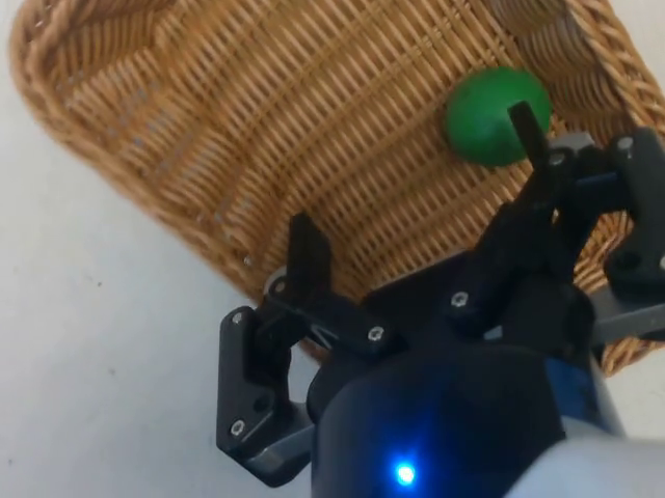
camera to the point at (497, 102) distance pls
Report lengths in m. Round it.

0.25 meters

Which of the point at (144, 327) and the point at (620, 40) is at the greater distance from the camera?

The point at (144, 327)

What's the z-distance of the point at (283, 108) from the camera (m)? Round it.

0.29 meters

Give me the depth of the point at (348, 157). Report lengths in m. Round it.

0.30 meters

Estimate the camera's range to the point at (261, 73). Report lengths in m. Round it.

0.28 meters

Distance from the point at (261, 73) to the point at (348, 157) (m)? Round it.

0.06 meters

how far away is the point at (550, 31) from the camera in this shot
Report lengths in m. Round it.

0.25 meters

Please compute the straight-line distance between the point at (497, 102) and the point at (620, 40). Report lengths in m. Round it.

0.05 meters

